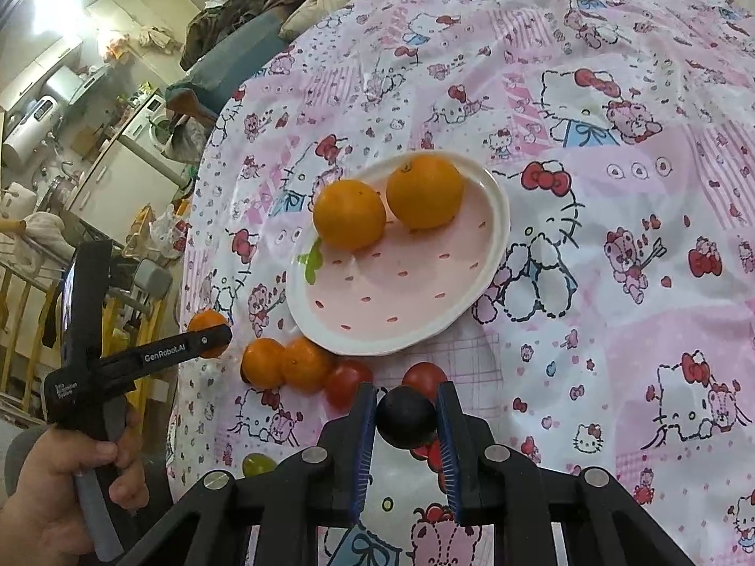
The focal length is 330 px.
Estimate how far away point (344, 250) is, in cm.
30.4
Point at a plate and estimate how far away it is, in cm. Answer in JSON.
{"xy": [378, 299], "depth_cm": 26.7}
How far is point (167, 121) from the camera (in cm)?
184.6
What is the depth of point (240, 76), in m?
0.46
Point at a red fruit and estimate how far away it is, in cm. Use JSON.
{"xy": [343, 384], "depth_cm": 22.3}
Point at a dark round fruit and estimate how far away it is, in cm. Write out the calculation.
Position in the image: (405, 417)
Edges: (381, 399), (432, 440)
Apparent span = √((432 − 381)² + (440 − 399)²) = 65 px
Real span ≈ 2.3 cm
Distance from the camera = focal length × real span / apparent span = 330 × 2.3 / 65 = 11.7 cm
